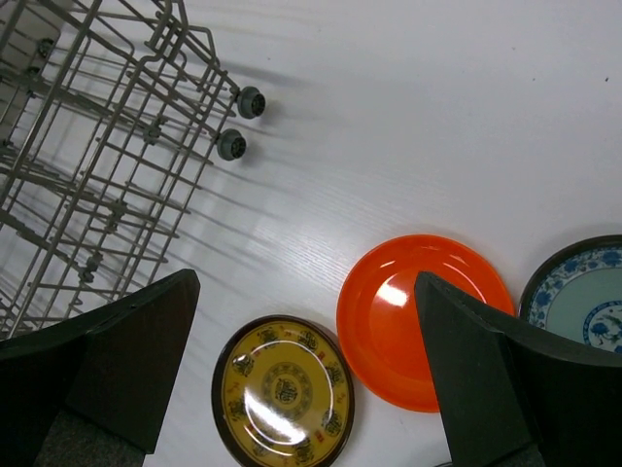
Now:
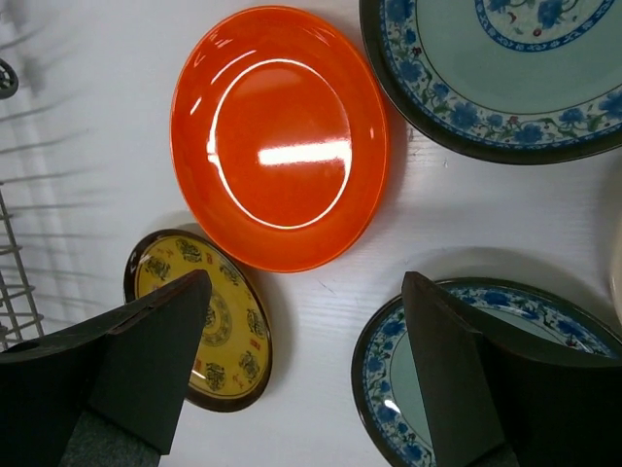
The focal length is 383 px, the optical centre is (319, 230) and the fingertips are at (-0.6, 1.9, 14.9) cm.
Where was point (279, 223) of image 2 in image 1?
[393, 364]
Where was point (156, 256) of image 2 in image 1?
[274, 329]
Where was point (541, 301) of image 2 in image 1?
out of view
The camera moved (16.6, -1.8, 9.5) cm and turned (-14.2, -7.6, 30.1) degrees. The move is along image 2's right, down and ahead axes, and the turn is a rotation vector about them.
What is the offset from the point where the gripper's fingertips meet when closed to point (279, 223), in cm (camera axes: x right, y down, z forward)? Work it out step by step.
Same point in image 1: (393, 364)
Lens distortion: small
With the camera's turn undone = (393, 364) rotated by (14.2, 7.6, -30.1) degrees = (475, 204)
Shift in x = 475 - 279 = 196 px
Pixels from centre = 475 - 319 = 156 px
Depth = (focal length · move right - pixels from centre · move ahead) / shift = (383 · 16.6 - 156 · 9.5) / 196 = (6357.8 - 1482) / 196 = 4875.8 / 196 = 24.9 cm
Right of the camera = (x - centre x) · depth / focal length = (279 - 319) · 24.9 / 383 = -2.6 cm
Down from the camera = (y - centre y) · depth / focal length = (223 - 230) · 24.9 / 383 = -0.5 cm
Offset = (right, down, depth) - fingertips = (-2.6, -0.5, 24.9) - (-0.6, 1.9, 14.9) = (-2.0, -2.4, 10.0) cm
Between the fingers? no
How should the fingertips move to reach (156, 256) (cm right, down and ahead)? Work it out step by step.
Same point in image 1: (274, 329)
Lens distortion: small
With the camera's turn undone = (274, 329) rotated by (14.2, 7.6, -30.1) degrees = (353, 232)
Shift in x = 353 - 156 = 197 px
Pixels from centre = 353 - 319 = 34 px
Depth = (focal length · move right - pixels from centre · move ahead) / shift = (383 · 16.6 - 34 · 9.5) / 197 = (6357.8 - 323) / 197 = 6034.8 / 197 = 30.6 cm
Right of the camera = (x - centre x) · depth / focal length = (156 - 319) · 30.6 / 383 = -13.0 cm
Down from the camera = (y - centre y) · depth / focal length = (256 - 230) · 30.6 / 383 = 2.1 cm
Offset = (right, down, depth) - fingertips = (-13.0, 2.1, 30.6) - (-0.6, 1.9, 14.9) = (-12.4, 0.2, 15.7) cm
Between the fingers? no
